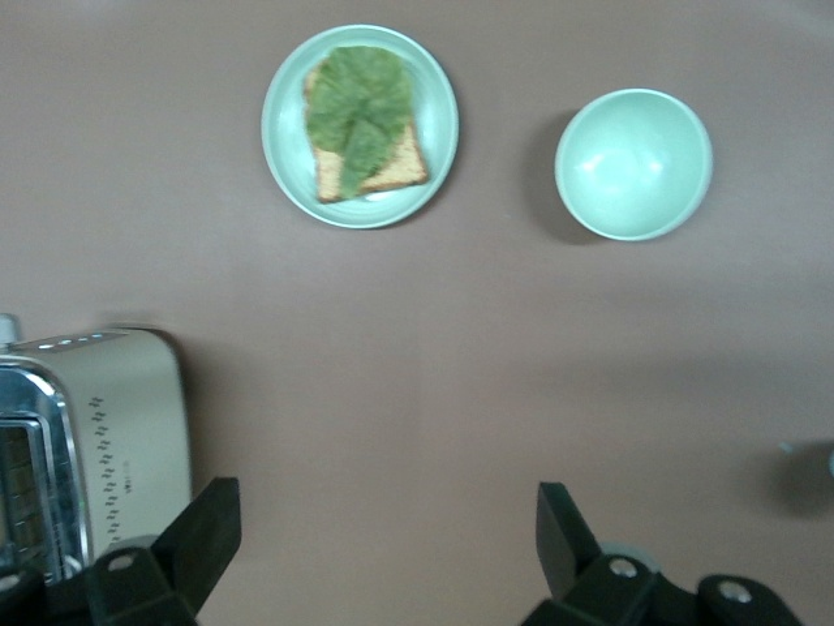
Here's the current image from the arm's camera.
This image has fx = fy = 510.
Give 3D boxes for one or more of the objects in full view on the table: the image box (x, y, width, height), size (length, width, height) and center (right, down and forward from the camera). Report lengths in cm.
1. mint green bowl: [555, 89, 158, 152]; [13.6, 13.0, 5.2]; [20.2, -13.9, 48.5] cm
2. mint green plate: [262, 25, 197, 203]; [19.9, 19.7, 2.1]; [-5.8, -18.9, 52.4] cm

